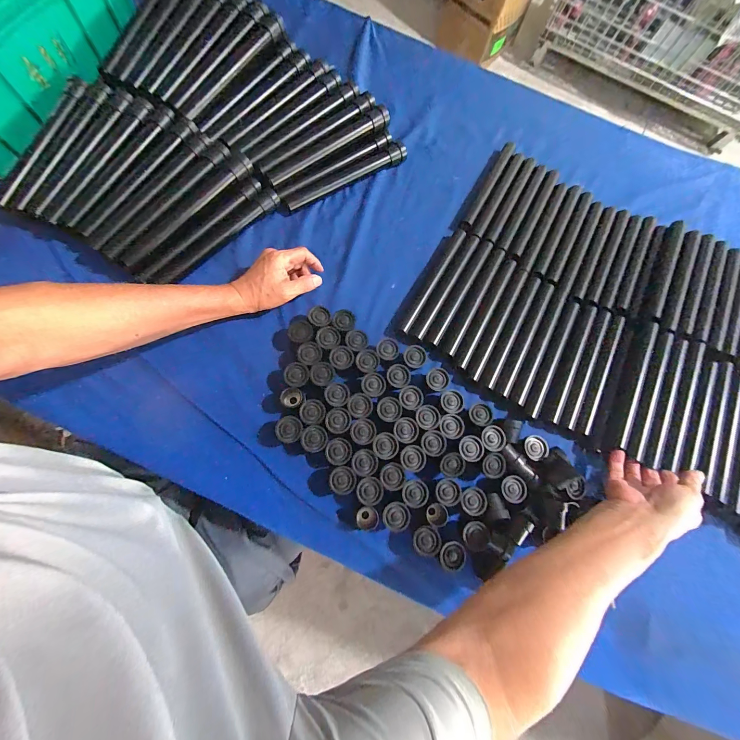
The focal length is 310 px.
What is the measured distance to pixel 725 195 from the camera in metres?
0.614

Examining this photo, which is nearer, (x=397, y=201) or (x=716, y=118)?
(x=397, y=201)

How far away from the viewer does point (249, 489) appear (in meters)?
0.423

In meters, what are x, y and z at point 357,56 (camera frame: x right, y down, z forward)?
(-0.026, -0.663, 0.657)

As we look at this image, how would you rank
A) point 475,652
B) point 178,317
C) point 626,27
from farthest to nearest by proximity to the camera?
point 626,27 > point 178,317 > point 475,652

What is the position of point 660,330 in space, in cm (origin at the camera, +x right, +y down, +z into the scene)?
(46.0, -6.2, 49.2)

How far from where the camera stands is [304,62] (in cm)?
55.0

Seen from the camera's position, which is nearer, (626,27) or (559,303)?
(559,303)

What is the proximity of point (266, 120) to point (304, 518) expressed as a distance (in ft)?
2.084

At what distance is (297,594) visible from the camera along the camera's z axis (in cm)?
100.7

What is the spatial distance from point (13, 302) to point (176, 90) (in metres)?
0.445

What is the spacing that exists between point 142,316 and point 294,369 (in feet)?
0.611

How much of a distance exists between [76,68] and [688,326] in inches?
42.59

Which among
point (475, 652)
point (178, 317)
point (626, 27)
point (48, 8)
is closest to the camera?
point (475, 652)

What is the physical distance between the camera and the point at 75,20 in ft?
1.597

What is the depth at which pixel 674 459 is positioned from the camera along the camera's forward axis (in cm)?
43.8

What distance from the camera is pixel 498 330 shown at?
0.497 meters

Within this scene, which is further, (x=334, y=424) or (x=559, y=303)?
(x=559, y=303)

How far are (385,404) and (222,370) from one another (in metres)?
0.247

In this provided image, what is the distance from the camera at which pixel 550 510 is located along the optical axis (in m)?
0.411

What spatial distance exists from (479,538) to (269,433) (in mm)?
316

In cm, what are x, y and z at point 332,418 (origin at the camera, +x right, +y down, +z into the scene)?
(-5.1, 6.7, 42.8)

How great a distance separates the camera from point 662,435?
0.449 metres
